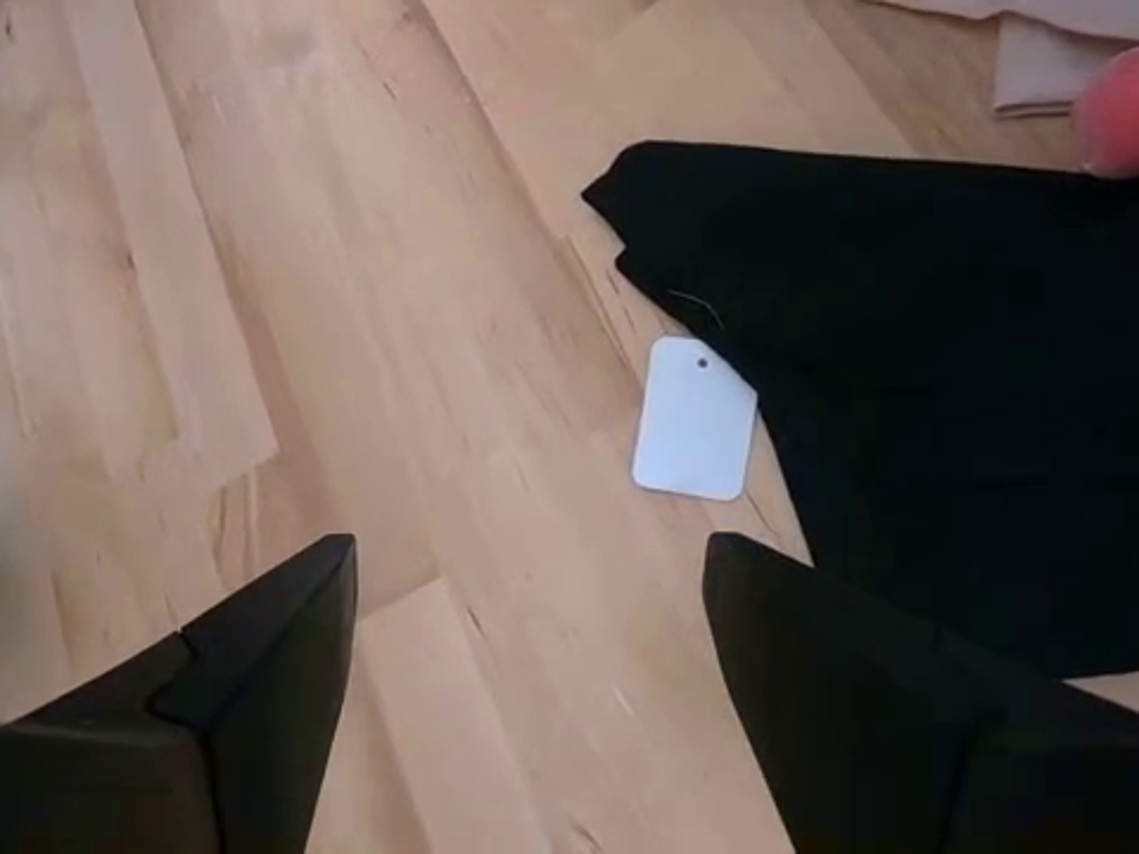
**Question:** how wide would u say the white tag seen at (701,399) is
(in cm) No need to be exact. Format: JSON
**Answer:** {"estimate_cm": 3}

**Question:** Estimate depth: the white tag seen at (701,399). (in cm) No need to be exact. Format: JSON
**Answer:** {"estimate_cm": 25}

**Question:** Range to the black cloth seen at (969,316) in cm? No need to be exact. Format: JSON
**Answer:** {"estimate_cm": 22}

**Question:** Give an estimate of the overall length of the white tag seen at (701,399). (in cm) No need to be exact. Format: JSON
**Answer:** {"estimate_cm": 5}

